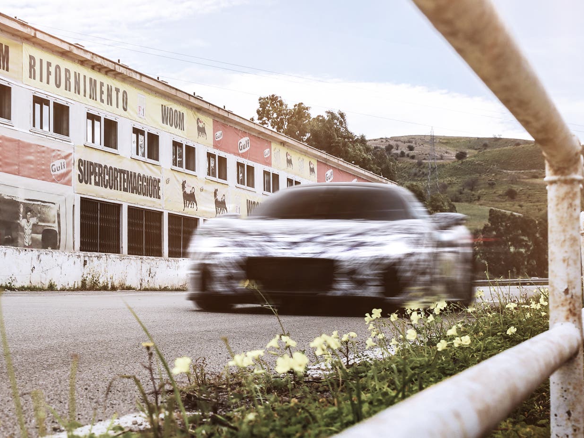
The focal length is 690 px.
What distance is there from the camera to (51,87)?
829 inches

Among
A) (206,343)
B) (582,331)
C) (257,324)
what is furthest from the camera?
(257,324)

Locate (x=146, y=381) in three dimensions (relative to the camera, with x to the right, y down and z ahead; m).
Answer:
(-0.66, 0.74, 3.11)

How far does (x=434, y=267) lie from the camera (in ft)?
21.1

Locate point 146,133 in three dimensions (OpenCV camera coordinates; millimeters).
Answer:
(-5454, -3197, 25626)

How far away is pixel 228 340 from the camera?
15.2 feet

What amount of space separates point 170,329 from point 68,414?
307 cm

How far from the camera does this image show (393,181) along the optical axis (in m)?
66.8

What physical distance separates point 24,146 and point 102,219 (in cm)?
391

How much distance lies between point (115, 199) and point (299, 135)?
1593 inches

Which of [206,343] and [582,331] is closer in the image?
[582,331]

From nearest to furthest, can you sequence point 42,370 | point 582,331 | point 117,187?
point 582,331 < point 42,370 < point 117,187

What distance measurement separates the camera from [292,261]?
657cm

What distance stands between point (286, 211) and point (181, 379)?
186 inches

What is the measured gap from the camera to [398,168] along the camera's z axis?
77.1 m

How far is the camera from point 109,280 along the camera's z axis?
1974 centimetres

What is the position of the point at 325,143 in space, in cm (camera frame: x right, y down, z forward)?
(300, -672, 6124)

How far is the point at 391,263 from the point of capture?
21.1ft

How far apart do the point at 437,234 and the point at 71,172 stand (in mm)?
16928

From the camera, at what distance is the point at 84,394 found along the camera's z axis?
274cm

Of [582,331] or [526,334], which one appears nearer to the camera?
[582,331]

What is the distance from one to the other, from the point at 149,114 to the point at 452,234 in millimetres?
20574
